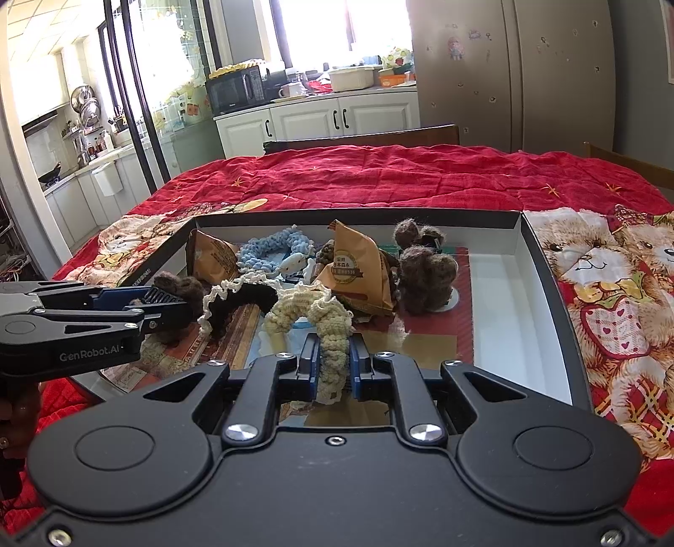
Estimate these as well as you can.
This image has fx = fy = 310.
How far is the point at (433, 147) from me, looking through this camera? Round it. 48 cm
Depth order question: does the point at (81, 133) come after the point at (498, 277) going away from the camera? yes
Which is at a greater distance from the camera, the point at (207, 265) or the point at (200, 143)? the point at (200, 143)
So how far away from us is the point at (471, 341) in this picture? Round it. 17 cm
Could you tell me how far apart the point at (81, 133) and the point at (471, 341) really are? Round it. 420 cm
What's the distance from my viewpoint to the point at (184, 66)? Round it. 170 cm
